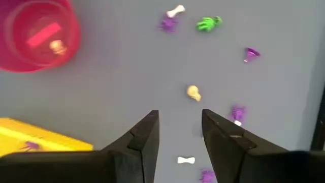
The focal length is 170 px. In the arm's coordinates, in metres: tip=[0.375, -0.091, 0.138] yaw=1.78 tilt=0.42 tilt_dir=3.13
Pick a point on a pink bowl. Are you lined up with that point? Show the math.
Pink bowl: at (35, 32)
Spot straight below the gripper: (159, 108)
Offset right in the image ≈ -0.175 m
Offset up in the image ≈ 0.107 m
Image right, in the arm's axes = (cos(yaw), sin(yaw)) = (cos(1.78), sin(1.78)) = (-0.208, 0.978)
Image up, in the arm's axes = (-sin(yaw), cos(yaw)) = (-0.978, -0.208)
Move = offset right × image right + offset up × image up = -0.175 × (-0.208, 0.978) + 0.107 × (-0.978, -0.208) = (-0.068, -0.193) m
Target = tip + move = (0.375, -0.091) + (-0.068, -0.193) = (0.307, -0.284) m
Distance to move = √((-0.068)² + (-0.193)²) = 0.205 m
Lined up (within 0.02 m)? 0.205 ≥ 0.02, so no
